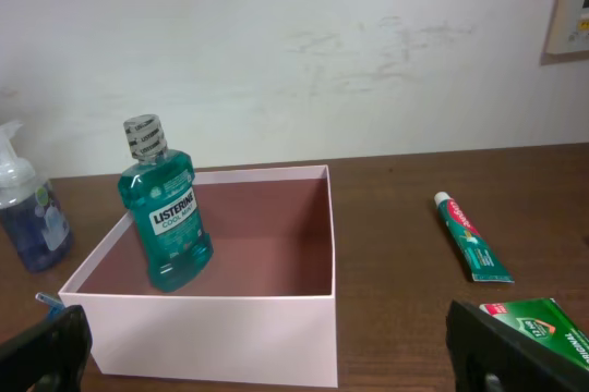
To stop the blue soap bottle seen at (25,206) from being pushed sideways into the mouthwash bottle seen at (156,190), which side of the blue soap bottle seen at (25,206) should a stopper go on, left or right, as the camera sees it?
right
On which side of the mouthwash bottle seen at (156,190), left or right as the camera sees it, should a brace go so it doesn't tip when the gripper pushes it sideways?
left
